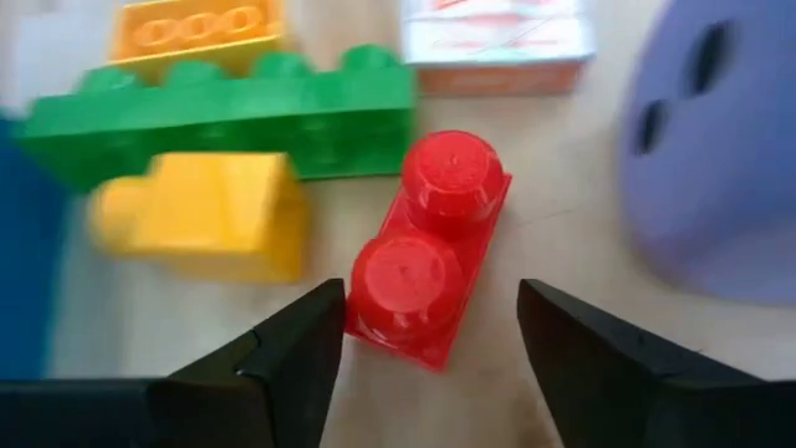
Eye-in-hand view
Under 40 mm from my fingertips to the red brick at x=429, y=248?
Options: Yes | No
Yes
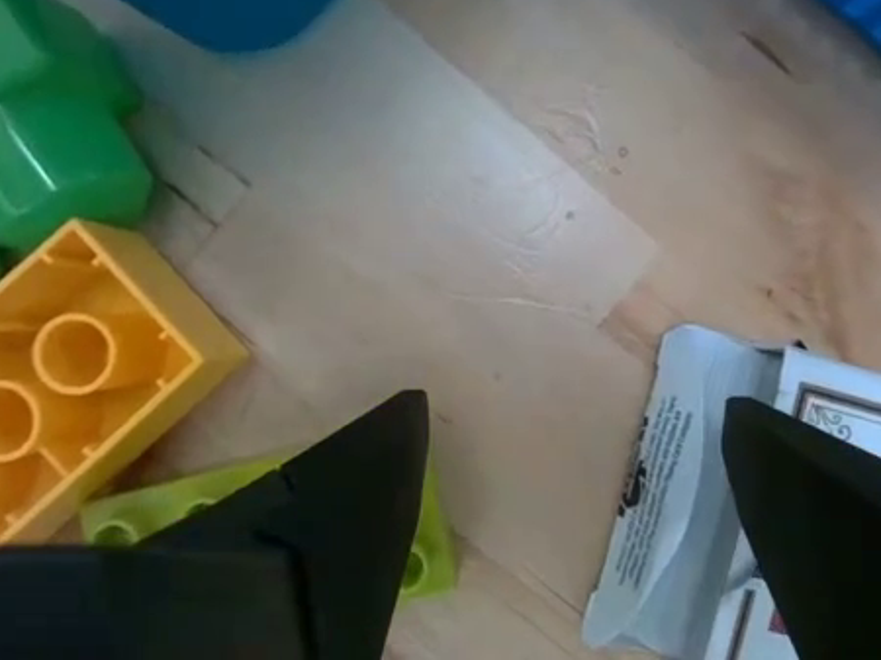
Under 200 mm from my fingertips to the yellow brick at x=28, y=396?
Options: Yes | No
Yes
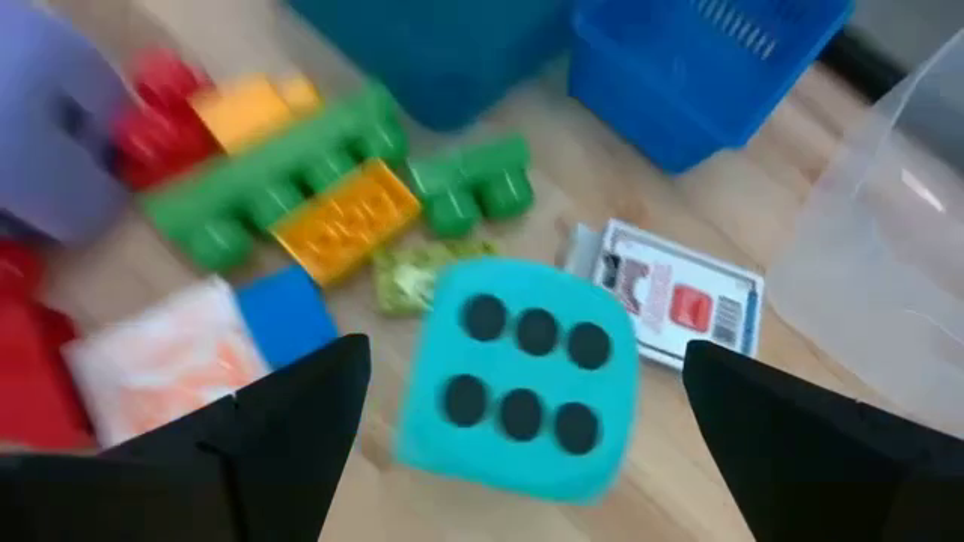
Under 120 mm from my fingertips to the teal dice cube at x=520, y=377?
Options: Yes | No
Yes
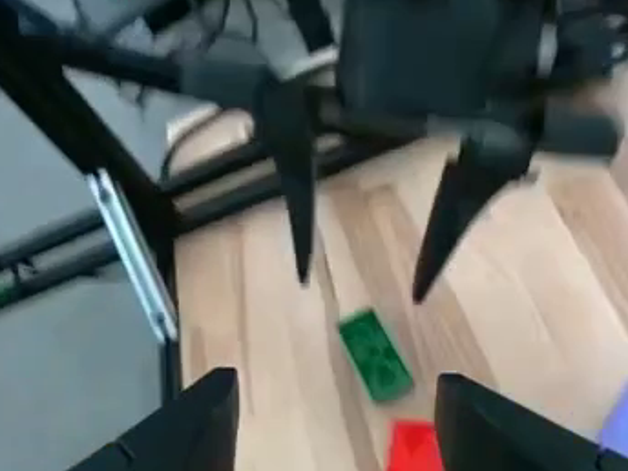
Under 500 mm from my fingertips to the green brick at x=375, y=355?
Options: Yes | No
Yes
